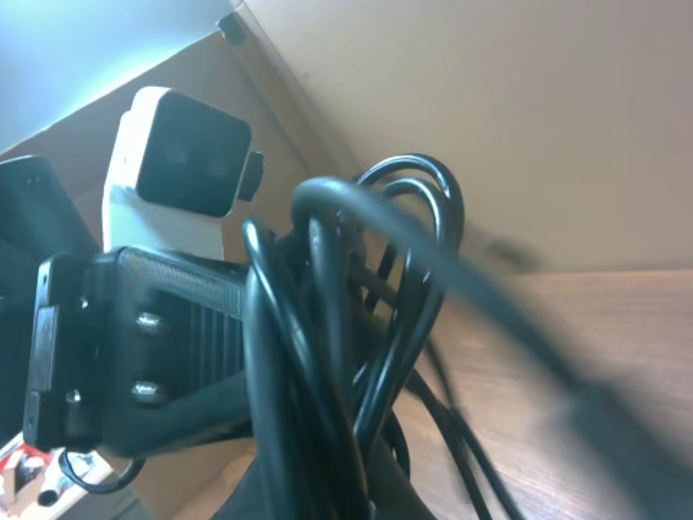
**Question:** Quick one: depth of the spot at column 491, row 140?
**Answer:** 76.6 centimetres

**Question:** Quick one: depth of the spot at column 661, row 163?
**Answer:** 59.4 centimetres

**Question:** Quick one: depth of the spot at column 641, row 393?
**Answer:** 51.8 centimetres

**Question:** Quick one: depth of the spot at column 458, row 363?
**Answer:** 77.8 centimetres

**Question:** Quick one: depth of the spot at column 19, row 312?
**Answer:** 21.9 centimetres

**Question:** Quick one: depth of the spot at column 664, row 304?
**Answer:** 61.4 centimetres

